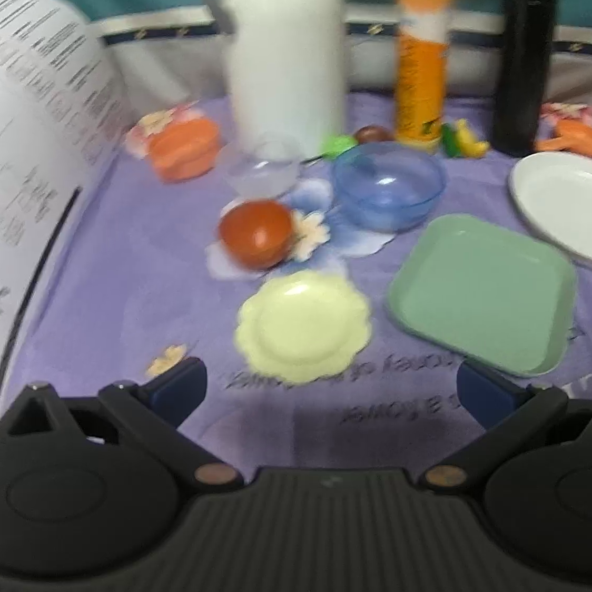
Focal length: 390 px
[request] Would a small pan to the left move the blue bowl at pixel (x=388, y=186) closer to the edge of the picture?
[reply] yes
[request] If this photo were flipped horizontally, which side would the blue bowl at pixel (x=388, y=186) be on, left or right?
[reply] left
